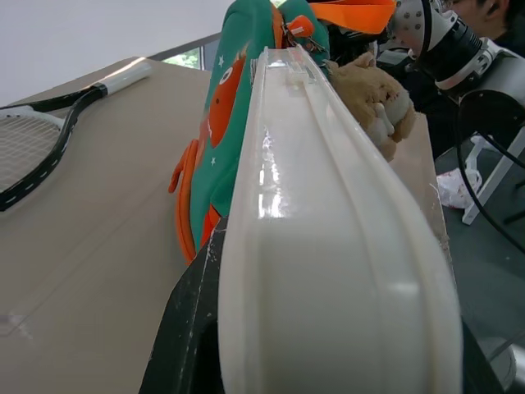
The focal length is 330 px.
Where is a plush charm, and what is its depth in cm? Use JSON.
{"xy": [376, 98], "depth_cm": 22.2}
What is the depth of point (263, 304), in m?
0.07
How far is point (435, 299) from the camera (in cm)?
6.8
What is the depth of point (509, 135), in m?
0.34
